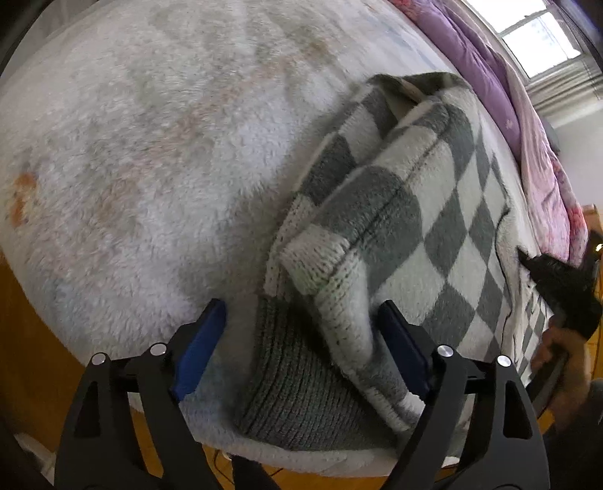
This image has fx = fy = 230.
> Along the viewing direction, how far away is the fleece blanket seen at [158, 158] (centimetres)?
It's roughly 9.5 centimetres from the lens.
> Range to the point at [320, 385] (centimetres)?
Approximately 10.6 centimetres.
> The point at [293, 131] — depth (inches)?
Roughly 5.1 inches from the viewpoint.
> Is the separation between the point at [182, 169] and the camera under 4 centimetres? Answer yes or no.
no
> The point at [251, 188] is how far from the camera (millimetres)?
The depth is 114 millimetres.
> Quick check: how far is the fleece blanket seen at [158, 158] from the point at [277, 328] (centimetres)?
My estimate is 10.3 centimetres.
